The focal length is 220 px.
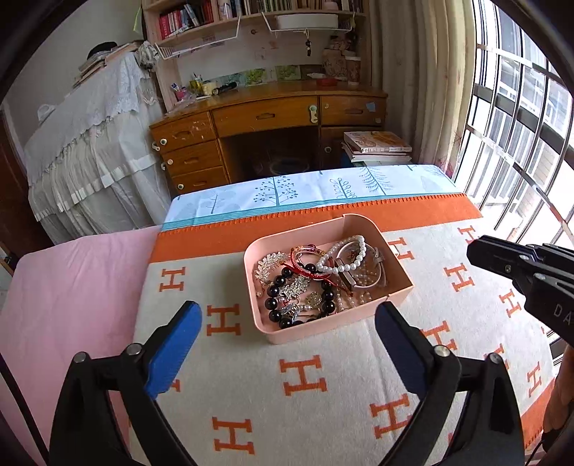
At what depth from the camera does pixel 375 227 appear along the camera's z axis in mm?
270

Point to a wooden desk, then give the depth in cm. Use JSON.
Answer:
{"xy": [269, 136], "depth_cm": 123.9}

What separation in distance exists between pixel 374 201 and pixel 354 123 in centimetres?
74.7

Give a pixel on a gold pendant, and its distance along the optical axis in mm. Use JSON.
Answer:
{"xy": [313, 298], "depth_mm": 262}

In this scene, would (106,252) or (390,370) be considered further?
(106,252)

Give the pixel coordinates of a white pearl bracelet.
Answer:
(344, 253)

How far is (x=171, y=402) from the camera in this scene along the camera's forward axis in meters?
0.189

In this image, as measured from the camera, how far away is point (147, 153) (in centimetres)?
96.4

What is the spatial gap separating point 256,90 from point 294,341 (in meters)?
1.183

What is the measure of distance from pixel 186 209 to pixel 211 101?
82.1 centimetres

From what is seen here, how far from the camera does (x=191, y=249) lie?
1.128 feet

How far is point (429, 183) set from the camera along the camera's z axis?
402 millimetres

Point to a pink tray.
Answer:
(398,291)

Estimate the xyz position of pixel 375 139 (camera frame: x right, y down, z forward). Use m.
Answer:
(0.365, -0.420, 0.768)

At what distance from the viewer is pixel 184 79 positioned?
3.407ft

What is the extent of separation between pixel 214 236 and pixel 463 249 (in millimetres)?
425

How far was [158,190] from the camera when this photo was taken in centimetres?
110.5

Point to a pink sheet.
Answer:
(72, 286)

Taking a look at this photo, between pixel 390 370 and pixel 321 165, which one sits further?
pixel 321 165

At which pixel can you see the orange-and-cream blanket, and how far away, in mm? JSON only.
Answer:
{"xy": [323, 386], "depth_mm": 197}

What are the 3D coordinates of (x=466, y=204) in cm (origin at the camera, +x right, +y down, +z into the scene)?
(38.5, -8.2, 34.7)

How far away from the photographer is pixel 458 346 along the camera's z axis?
0.625 ft

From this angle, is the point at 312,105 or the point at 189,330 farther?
the point at 312,105
